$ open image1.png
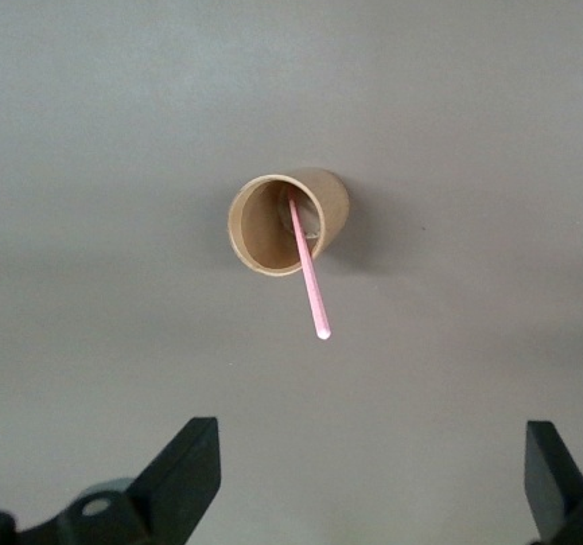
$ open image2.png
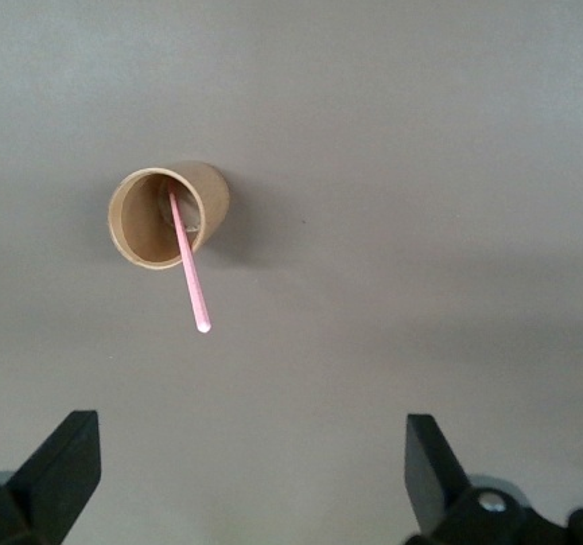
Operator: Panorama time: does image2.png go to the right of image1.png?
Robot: yes
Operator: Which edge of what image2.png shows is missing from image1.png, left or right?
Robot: right
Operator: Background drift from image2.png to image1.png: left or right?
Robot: right
